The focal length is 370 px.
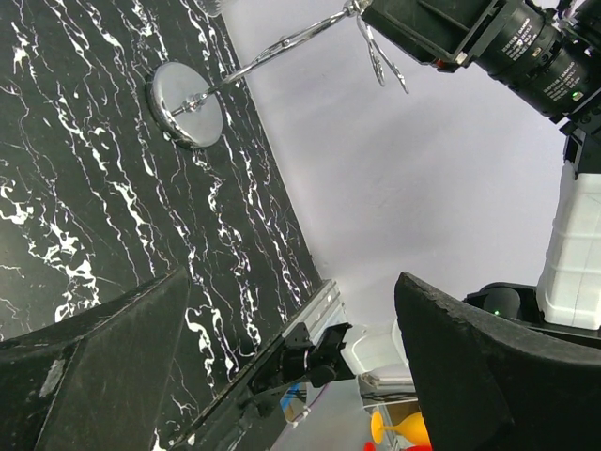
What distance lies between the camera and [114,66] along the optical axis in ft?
1.673

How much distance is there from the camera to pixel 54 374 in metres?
0.067

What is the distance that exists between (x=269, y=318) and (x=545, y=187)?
55.3 centimetres

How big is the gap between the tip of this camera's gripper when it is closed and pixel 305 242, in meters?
0.698

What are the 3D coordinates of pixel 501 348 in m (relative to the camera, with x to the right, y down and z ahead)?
(0.041, 0.024, 0.072)

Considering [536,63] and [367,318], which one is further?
[367,318]

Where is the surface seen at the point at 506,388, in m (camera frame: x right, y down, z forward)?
(0.041, 0.031, 0.070)

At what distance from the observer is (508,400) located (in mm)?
69

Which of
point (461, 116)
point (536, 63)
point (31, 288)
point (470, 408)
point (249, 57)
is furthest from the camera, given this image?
point (249, 57)

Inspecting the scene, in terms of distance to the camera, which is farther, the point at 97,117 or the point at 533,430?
the point at 97,117

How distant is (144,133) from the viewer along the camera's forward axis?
0.527m

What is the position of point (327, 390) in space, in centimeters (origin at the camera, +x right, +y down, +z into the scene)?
(7.1, 34.3, 77.6)

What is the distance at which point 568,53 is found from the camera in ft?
1.030

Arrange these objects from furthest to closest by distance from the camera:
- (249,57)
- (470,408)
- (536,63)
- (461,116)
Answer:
(249,57) > (461,116) > (536,63) > (470,408)

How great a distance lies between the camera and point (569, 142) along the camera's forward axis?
0.363 meters

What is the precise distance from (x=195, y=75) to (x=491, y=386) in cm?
65.4

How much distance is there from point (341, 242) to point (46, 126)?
609 millimetres

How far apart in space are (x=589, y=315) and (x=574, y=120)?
211mm

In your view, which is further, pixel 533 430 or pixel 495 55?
pixel 495 55

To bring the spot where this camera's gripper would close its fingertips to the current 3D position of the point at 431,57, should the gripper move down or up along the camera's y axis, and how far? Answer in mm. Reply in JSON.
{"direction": "up", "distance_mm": 182}

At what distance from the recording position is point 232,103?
2.398 ft

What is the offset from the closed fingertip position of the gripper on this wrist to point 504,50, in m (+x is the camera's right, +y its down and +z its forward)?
(0.183, -0.171, 0.163)

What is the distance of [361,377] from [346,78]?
690mm

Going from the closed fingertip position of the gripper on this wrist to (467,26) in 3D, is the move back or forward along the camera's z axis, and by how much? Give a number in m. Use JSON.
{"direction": "forward", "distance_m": 0.141}

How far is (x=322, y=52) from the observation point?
0.755 meters

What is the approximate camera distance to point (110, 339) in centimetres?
8.7

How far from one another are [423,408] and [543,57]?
335mm
